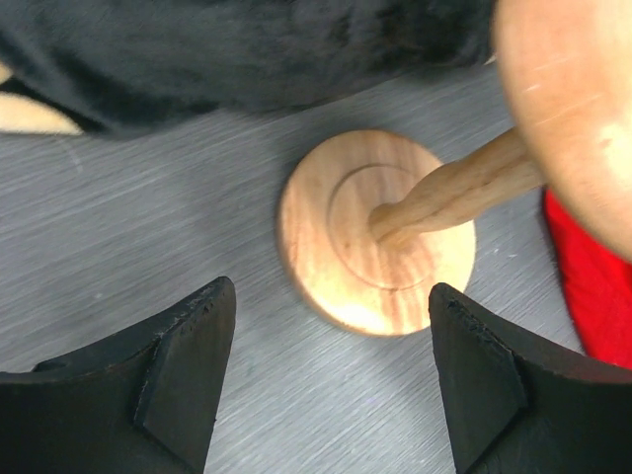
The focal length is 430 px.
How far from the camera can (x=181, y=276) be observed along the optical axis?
0.922ft

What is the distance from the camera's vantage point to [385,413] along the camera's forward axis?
300 millimetres

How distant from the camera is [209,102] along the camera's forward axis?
28.6 cm

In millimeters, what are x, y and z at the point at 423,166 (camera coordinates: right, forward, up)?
(84, 329, 55)

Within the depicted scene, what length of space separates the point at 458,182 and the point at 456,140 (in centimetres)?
17.5

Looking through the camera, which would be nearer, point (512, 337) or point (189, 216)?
point (512, 337)

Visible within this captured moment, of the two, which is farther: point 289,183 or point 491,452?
point 289,183

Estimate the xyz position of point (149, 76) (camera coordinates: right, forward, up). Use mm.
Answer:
(-94, 247, 91)

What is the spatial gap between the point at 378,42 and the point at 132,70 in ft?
0.494

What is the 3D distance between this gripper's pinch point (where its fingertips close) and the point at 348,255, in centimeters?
14.3

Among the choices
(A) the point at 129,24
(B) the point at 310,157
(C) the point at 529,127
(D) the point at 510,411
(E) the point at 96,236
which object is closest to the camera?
(D) the point at 510,411

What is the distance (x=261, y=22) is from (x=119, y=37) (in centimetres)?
7.0

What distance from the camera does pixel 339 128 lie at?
0.342 meters

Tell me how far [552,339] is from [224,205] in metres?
0.296

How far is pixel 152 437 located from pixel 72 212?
228 mm

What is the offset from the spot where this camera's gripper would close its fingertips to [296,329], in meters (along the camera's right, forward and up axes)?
(-0.018, 0.146, -0.045)

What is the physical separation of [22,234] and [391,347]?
0.822ft

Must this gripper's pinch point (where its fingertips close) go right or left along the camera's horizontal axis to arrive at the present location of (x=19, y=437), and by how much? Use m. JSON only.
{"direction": "left", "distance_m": 0.042}

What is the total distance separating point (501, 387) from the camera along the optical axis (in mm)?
82

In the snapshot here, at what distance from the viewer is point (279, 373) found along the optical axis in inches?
11.23

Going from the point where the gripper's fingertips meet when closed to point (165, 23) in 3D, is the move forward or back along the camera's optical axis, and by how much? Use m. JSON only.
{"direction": "forward", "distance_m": 0.061}

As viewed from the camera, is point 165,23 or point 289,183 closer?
point 165,23

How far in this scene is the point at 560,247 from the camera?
0.376 m

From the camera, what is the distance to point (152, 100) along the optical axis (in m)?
0.266

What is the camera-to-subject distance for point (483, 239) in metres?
0.360

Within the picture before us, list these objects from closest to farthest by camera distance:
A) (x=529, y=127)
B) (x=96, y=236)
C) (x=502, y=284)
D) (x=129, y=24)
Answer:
(x=529, y=127)
(x=129, y=24)
(x=96, y=236)
(x=502, y=284)

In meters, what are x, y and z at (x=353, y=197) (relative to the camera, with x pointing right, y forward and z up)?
(0.027, 0.303, 0.028)
